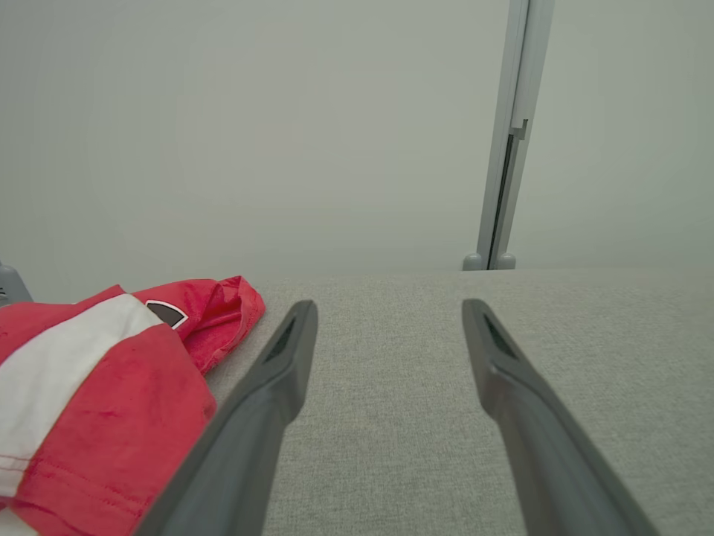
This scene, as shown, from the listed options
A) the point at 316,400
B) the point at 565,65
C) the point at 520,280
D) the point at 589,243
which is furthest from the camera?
the point at 589,243

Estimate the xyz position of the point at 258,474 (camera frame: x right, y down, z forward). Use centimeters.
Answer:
(-1.8, 3.9, 6.8)

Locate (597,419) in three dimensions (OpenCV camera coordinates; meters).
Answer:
(0.157, 0.099, 0.215)

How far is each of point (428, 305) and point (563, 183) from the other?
50.6cm

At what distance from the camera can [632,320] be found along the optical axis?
308 mm

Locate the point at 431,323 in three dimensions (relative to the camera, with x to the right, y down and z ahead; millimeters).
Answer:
(68, 51, 326)

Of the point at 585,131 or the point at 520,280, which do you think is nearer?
the point at 520,280

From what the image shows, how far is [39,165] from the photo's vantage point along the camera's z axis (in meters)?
0.699

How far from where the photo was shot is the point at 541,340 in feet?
0.952

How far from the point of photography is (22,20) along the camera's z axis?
59.5 centimetres

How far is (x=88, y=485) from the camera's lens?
0.543 feet

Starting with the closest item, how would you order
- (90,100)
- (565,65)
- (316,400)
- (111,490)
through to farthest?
(111,490) < (316,400) < (565,65) < (90,100)

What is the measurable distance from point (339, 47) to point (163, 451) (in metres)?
0.613

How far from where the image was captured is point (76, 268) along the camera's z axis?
2.606 feet

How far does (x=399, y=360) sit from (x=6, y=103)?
799 mm

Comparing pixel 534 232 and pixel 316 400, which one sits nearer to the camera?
pixel 316 400

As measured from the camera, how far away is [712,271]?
1.257 ft

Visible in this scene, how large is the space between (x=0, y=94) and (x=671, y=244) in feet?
4.291

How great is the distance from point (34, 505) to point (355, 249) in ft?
2.050

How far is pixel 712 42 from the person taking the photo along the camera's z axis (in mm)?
551

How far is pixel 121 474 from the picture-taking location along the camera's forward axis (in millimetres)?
168

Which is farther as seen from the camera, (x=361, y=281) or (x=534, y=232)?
(x=534, y=232)

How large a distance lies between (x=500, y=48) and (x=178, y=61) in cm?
52.3
